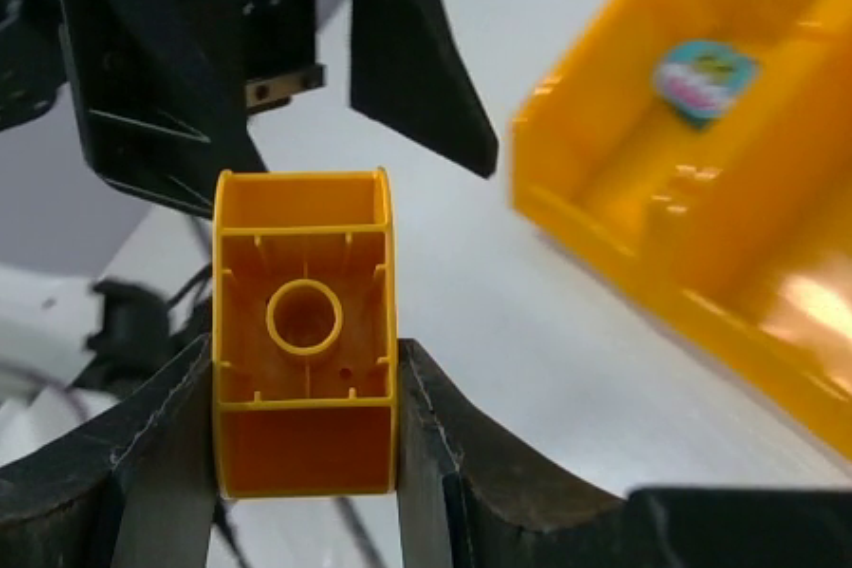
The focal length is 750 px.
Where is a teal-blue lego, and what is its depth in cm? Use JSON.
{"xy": [704, 80], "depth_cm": 41.8}
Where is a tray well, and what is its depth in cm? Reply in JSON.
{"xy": [739, 189], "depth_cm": 35.9}
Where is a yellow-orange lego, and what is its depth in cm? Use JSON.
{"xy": [304, 329], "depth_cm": 13.9}
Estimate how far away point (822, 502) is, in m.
0.033
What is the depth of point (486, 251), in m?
0.521
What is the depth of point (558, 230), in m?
0.447
